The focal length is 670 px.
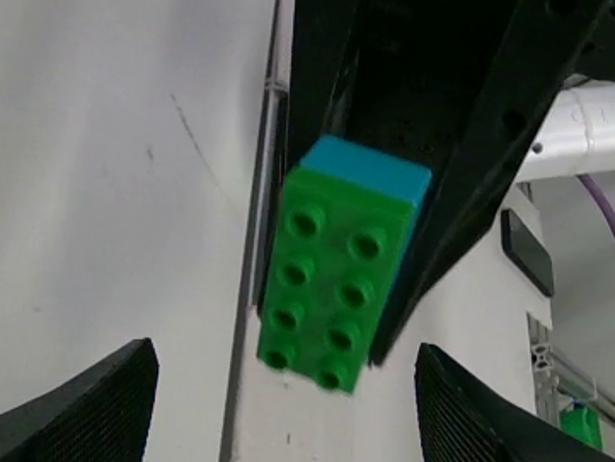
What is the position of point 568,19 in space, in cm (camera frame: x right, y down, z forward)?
(6.4, -5.2, 16.7)

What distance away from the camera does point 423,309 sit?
0.668 m

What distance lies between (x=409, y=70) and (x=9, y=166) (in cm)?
23.8

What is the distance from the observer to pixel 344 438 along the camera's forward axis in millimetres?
503

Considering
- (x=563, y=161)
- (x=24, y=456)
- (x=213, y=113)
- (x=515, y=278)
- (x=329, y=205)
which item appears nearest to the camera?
(x=24, y=456)

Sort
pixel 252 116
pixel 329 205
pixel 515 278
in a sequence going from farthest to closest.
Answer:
pixel 515 278
pixel 252 116
pixel 329 205

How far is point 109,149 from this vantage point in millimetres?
412

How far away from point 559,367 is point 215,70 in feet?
2.066

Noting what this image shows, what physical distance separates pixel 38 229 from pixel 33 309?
1.76 inches

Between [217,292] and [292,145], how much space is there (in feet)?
0.873

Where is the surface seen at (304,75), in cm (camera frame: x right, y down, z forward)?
(-0.1, -4.3, 19.1)

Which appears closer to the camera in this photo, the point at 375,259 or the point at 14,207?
the point at 375,259

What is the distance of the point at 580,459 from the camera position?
0.085 m

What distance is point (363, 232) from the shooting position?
0.160 m

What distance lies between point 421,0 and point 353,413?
394mm

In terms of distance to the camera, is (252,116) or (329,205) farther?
(252,116)

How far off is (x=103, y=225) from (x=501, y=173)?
0.254 metres

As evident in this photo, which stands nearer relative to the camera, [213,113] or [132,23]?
[132,23]

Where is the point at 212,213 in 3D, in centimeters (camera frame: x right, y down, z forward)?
(-6.6, -1.1, 46.6)

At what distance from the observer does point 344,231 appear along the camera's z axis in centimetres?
16.4

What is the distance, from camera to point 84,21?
16.91 inches

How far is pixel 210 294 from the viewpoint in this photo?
0.440m

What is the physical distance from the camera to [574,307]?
1.634m
